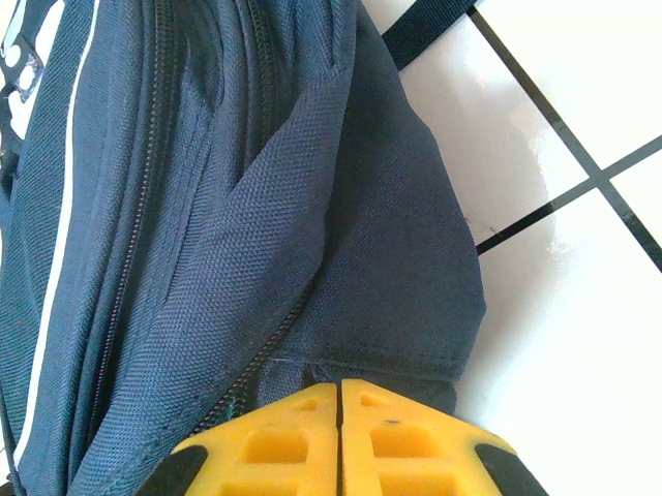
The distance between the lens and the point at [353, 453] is 6 cm.
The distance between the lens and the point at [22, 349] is 21 cm.
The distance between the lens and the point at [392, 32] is 19 cm.
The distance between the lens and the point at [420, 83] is 18 cm.
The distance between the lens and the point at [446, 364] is 12 cm.
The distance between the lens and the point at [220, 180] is 9 cm.
